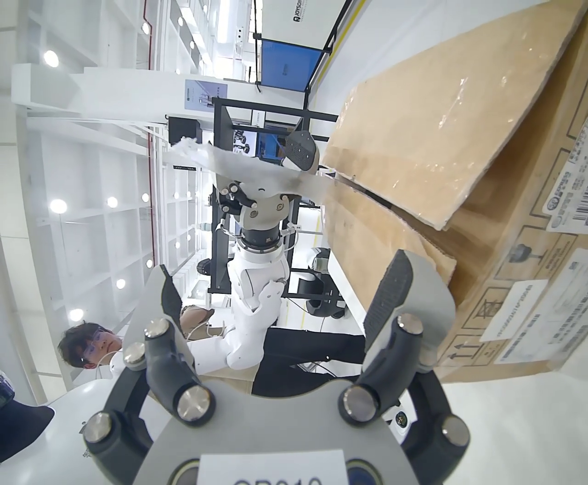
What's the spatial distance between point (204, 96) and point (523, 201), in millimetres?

Looks like 3976 millimetres.

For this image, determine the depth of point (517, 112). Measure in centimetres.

It's roughly 9.1 centimetres from the lens.

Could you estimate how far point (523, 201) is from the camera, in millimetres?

Roughly 104 millimetres.

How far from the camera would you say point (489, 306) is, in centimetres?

Looks like 12.8 centimetres.

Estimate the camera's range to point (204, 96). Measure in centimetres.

Maybe 321.9 centimetres.

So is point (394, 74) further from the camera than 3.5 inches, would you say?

Yes.

